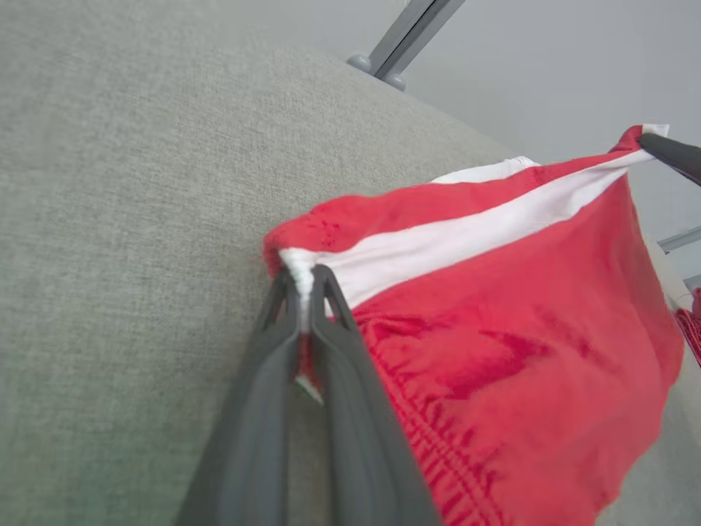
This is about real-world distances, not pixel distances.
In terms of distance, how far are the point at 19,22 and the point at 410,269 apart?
192mm

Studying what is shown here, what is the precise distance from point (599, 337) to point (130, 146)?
0.861 ft

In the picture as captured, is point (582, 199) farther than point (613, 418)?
Yes

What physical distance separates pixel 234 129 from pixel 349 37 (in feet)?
1.45

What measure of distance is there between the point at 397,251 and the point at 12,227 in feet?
0.45

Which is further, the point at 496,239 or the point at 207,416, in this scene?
the point at 496,239

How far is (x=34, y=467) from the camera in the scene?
0.08 metres

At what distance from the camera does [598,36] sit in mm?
539

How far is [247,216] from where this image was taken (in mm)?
139

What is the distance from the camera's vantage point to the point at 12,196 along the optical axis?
0.312ft

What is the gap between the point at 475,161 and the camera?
11.14 inches

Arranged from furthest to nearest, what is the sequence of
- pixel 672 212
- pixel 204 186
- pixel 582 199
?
pixel 672 212
pixel 582 199
pixel 204 186

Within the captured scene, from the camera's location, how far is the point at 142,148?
126 mm

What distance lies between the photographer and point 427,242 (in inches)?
6.87

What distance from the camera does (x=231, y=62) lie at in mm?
180

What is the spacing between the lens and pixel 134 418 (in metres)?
0.09

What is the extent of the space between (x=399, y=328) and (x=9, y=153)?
0.15m

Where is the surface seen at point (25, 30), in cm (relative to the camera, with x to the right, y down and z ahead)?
(-12.9, -9.3, 12.1)

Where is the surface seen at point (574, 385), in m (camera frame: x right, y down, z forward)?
(0.111, 0.061, 0.188)

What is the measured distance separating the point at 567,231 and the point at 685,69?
2.042 ft

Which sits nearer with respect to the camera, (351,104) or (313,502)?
(313,502)

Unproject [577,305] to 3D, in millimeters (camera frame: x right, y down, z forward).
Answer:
(136, 25, 227)

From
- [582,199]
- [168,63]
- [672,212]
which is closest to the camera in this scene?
[168,63]
